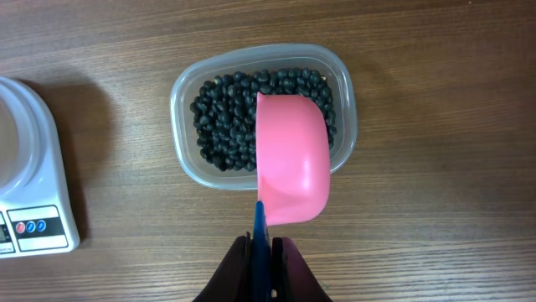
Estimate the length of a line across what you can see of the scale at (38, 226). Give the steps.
Real size ~ 19.1 cm
Opposite edges: (39, 97), (39, 254)
Size in the image = 254 - 97 = 157 px
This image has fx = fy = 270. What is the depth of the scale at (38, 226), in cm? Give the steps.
Depth = focal length * real size / size in the image = 270 * 19.1 / 157 = 32.8 cm
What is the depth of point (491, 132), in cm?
28.7
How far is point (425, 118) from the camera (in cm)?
29.2
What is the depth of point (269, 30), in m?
0.301
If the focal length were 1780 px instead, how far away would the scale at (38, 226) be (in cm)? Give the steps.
Depth = focal length * real size / size in the image = 1780 * 19.1 / 157 = 216.5 cm
